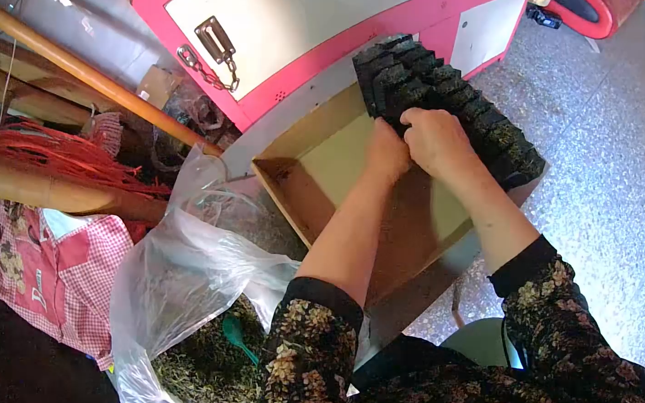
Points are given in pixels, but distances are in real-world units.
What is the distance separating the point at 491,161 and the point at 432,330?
28.87 inches

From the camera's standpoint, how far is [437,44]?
2.282 ft

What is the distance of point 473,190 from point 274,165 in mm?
333

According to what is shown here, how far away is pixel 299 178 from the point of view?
0.48 metres

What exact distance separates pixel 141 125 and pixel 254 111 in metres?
0.48

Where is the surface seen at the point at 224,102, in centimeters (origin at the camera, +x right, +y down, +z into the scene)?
(-17.9, -17.9, 46.1)

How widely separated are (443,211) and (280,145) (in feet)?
0.92

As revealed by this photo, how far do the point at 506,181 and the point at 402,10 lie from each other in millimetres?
488

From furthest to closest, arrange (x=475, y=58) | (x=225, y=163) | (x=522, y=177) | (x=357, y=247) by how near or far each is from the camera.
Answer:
(x=475, y=58) → (x=225, y=163) → (x=522, y=177) → (x=357, y=247)

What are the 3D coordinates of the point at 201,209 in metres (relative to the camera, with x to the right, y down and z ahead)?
(-0.195, 0.009, 0.420)

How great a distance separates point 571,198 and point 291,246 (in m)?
1.21

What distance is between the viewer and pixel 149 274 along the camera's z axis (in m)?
0.37

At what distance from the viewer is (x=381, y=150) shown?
13.58 inches

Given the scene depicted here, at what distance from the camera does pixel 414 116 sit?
1.011 feet

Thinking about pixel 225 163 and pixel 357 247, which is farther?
pixel 225 163

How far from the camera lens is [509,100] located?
1.03 metres

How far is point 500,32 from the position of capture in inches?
33.36

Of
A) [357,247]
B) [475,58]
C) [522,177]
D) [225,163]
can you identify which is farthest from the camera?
[475,58]

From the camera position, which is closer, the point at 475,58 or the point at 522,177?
the point at 522,177

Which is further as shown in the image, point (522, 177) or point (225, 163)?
point (225, 163)

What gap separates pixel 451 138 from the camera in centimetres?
28.3

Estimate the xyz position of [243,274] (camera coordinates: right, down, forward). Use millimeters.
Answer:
(-97, 86, 324)

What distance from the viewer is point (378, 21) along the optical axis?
53.9 centimetres
